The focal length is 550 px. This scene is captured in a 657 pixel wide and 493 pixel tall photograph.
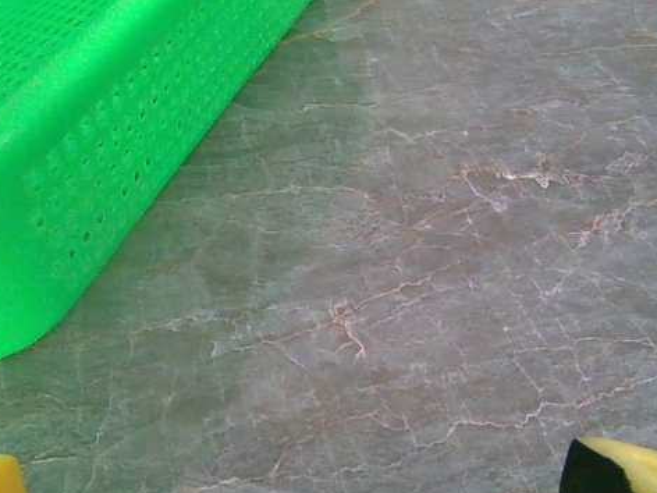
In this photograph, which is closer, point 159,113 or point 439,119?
point 159,113

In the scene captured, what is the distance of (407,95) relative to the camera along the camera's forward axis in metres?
0.27

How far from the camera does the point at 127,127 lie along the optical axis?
0.538ft

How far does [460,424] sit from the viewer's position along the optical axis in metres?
0.17

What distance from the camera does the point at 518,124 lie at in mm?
258

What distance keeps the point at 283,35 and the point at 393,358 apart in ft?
0.61

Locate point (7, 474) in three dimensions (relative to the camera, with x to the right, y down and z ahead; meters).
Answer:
(-0.053, 0.037, 0.084)

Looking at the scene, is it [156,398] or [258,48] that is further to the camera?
[258,48]

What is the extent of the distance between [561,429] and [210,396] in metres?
0.11

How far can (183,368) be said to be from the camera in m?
0.17

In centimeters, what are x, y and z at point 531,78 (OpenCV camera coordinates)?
(9.9, -8.2, 28.1)

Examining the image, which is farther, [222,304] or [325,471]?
[222,304]

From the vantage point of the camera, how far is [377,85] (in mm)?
275

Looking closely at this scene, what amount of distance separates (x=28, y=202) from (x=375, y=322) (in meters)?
0.11

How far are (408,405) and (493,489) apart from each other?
3.2 cm

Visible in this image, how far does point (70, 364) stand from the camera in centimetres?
17.5

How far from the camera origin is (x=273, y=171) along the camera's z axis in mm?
235

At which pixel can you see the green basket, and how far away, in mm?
(54, 139), 109 mm
